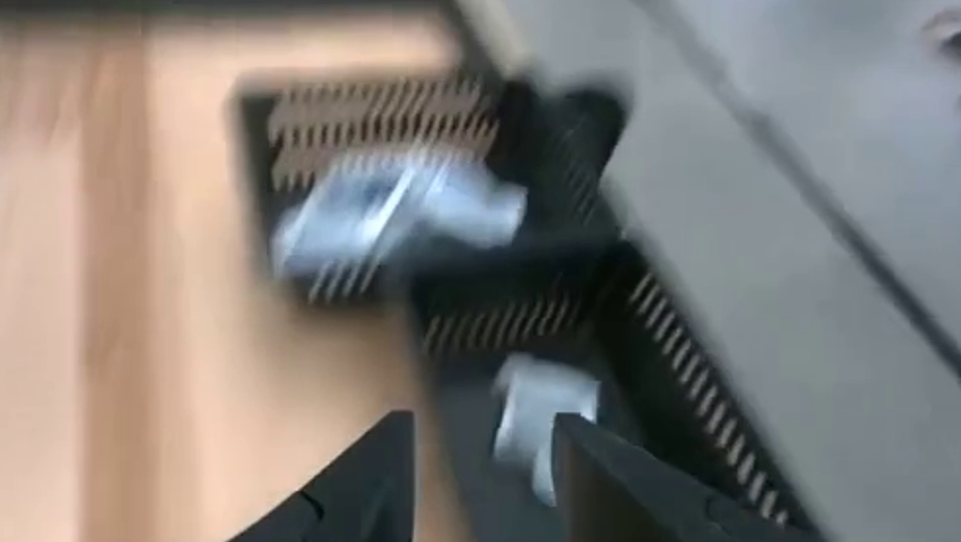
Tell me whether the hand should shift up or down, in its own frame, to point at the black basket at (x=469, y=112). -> up
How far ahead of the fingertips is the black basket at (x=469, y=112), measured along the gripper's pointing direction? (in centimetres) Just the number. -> 25.4
